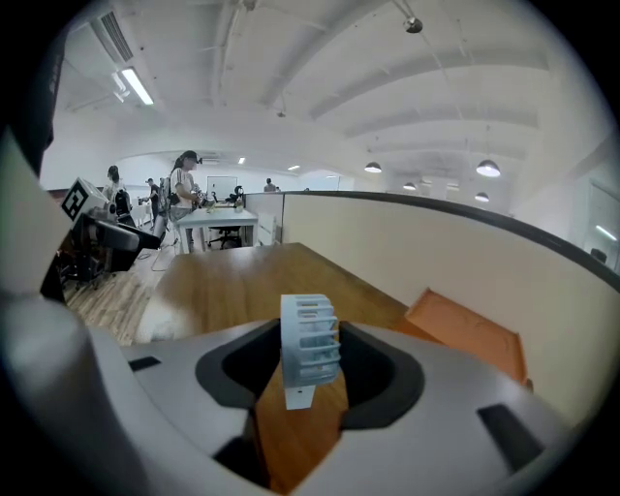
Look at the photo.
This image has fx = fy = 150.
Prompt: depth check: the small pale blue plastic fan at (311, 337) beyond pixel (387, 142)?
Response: no

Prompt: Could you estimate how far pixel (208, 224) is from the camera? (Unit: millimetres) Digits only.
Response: 1207

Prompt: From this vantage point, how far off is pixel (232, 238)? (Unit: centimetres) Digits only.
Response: 270.8

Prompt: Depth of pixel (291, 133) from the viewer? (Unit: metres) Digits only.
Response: 3.713

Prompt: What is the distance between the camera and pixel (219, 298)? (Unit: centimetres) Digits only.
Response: 30.5

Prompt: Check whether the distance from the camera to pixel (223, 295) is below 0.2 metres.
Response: no

